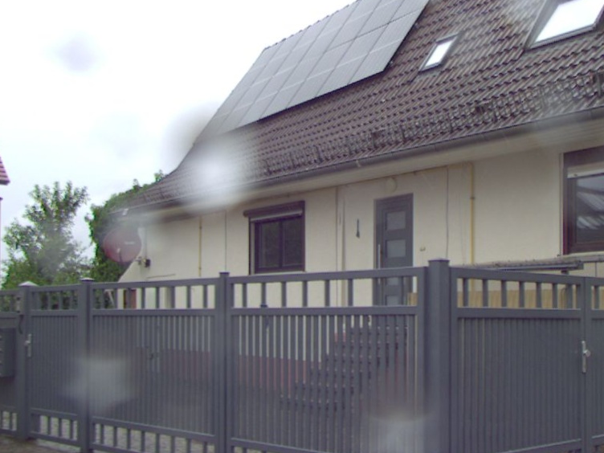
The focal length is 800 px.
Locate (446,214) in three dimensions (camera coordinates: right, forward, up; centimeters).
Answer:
(208, 1156, 17)

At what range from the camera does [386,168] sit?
40.1 ft

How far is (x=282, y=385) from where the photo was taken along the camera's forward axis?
239 inches

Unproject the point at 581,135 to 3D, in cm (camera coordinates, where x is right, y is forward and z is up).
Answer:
(341, 985, 105)

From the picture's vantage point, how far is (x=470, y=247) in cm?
1116

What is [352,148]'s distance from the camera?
12.6 meters

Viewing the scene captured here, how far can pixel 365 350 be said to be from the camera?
18.3ft

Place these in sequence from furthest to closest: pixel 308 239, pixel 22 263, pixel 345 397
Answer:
1. pixel 22 263
2. pixel 308 239
3. pixel 345 397

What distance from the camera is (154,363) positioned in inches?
283

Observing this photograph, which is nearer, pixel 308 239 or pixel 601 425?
pixel 601 425

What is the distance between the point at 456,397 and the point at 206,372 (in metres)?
2.36

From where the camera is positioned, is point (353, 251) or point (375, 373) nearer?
point (375, 373)

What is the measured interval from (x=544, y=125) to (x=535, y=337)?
4.21m

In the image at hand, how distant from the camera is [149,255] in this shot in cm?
1911

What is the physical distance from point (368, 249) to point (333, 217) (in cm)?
103

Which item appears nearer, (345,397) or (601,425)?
(345,397)

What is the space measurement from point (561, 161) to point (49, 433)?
6.84m

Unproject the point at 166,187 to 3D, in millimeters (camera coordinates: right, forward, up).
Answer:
(-3066, 18219, 836)

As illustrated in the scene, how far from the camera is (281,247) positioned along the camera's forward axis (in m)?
14.8

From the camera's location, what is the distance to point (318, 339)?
19.4 feet

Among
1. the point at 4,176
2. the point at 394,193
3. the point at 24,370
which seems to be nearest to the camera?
the point at 24,370

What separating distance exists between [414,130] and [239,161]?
5.84 m

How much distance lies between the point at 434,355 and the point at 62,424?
4.61 m
